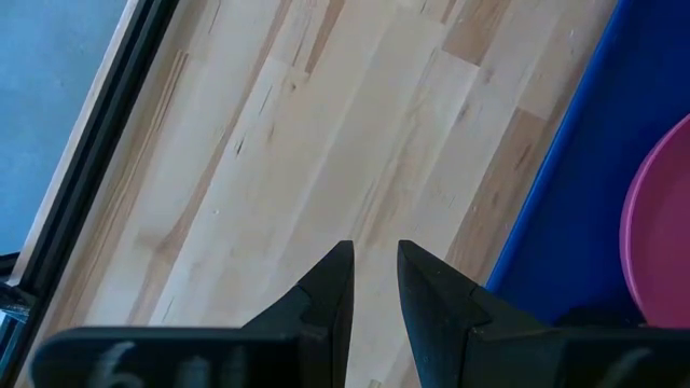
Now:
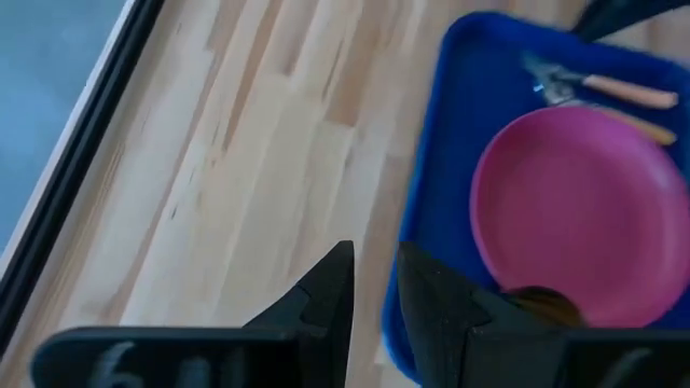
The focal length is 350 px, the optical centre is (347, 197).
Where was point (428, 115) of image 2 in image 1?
[592, 61]
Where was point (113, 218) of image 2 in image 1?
[172, 141]
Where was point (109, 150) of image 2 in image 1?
[170, 56]
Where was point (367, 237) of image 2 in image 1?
[470, 213]
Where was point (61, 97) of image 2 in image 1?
out of view
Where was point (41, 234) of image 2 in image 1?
[95, 150]
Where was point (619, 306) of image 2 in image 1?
out of view
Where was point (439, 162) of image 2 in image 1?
[588, 129]
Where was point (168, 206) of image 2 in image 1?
[235, 136]
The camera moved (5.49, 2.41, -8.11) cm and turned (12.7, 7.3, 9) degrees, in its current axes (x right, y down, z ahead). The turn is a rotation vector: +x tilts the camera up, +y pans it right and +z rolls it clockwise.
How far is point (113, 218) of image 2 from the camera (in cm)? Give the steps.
Same point in image 1: (172, 141)
Lens distortion: small
Corrected for the turn = (172, 141) rotated by (-12.7, -7.3, -9) degrees = (112, 251)
Disparity in y = 251 - 218 = 33 px
Pixels from centre = 251 - 197 = 54 px
Depth = (focal length * move down - pixels from centre * move ahead) / disparity = (350 * 2.41 - 54 * (-8.11)) / 33 = (843.5 - (-437.94)) / 33 = 1281.44 / 33 = 38.8 cm
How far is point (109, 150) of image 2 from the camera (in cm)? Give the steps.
Same point in image 1: (170, 56)
Lens distortion: small
Corrected for the turn = (170, 56) rotated by (-12.7, -7.3, -9) degrees = (107, 165)
Disparity in y = 165 - 150 = 15 px
Pixels from centre = 165 - 197 = -32 px
Depth = (focal length * move down - pixels from centre * move ahead) / disparity = (350 * 2.41 - (-32) * (-8.11)) / 15 = (843.5 - 259.52) / 15 = 583.98 / 15 = 38.9 cm
